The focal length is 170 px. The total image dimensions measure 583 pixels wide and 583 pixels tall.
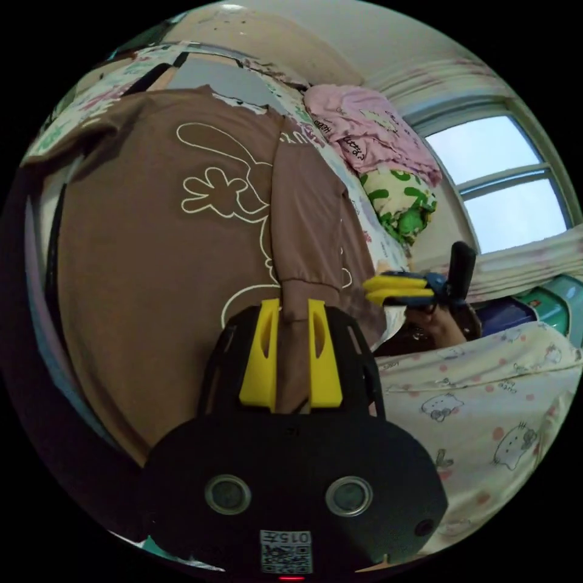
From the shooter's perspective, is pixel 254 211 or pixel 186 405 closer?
pixel 186 405

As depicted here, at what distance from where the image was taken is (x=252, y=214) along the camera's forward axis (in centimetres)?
31.0

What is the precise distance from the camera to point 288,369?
0.969ft

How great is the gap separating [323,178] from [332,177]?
8.4 centimetres

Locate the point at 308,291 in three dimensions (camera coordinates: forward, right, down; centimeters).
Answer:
(36.5, 3.2, -1.1)

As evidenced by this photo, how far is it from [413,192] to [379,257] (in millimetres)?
649

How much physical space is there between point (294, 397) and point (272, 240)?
310 millimetres

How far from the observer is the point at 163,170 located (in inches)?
7.96

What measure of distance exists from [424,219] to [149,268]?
1980 millimetres

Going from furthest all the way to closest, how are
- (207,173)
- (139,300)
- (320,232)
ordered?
(320,232), (207,173), (139,300)

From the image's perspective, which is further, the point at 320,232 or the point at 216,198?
the point at 320,232

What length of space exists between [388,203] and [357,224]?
536 millimetres

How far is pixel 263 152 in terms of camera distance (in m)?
0.371

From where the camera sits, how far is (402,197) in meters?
0.870

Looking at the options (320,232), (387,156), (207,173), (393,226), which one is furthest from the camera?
(393,226)

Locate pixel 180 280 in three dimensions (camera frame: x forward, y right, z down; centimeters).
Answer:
(20.9, -15.9, -2.3)

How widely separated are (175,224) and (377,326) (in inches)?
25.42

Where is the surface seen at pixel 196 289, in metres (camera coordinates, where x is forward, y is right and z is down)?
(0.223, -0.139, -0.011)

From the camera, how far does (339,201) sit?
0.571m

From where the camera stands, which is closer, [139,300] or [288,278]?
[139,300]

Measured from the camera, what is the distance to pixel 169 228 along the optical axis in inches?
8.15

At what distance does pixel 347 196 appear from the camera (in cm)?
62.7

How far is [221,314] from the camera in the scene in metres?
0.241
